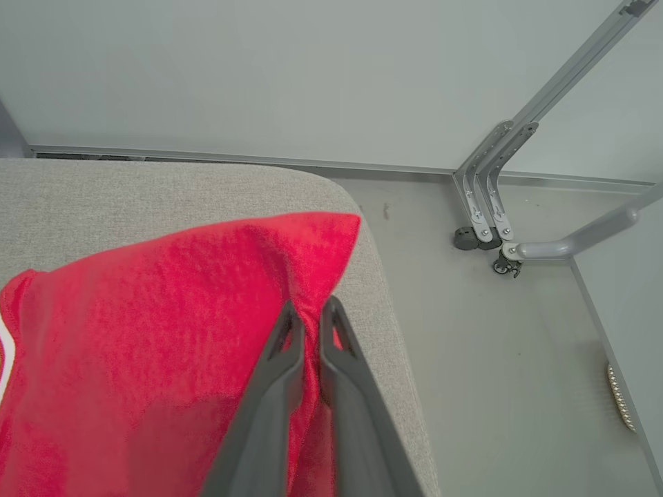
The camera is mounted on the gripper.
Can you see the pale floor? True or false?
true
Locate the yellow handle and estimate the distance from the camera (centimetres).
I'd need a view that shows the yellow handle, and this one doesn't.
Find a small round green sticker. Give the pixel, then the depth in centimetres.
This photo doesn't show any small round green sticker.
